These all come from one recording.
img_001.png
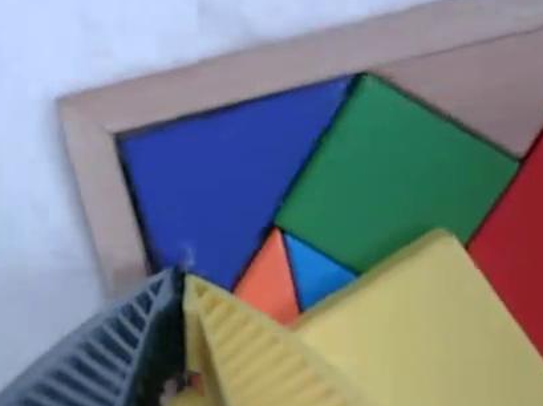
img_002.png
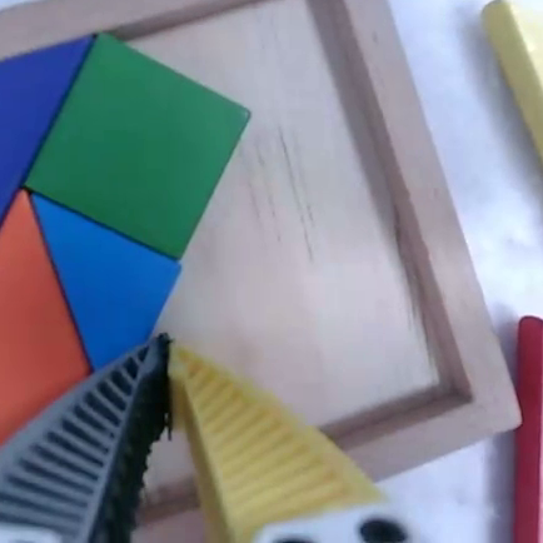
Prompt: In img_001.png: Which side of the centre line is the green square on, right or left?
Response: right

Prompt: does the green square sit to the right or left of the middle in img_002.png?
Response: left

